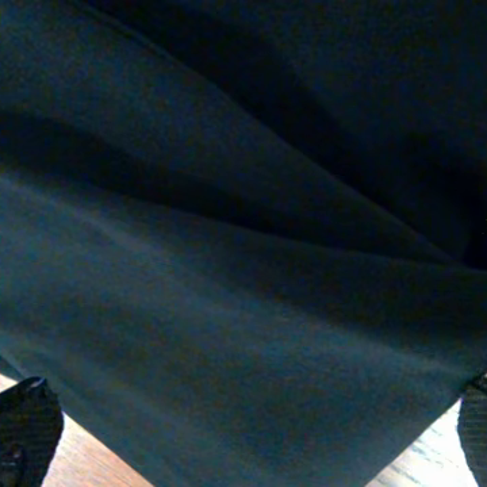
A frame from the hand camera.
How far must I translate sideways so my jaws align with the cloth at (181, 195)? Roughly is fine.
left: 0.02 m
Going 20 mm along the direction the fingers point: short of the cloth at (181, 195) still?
yes
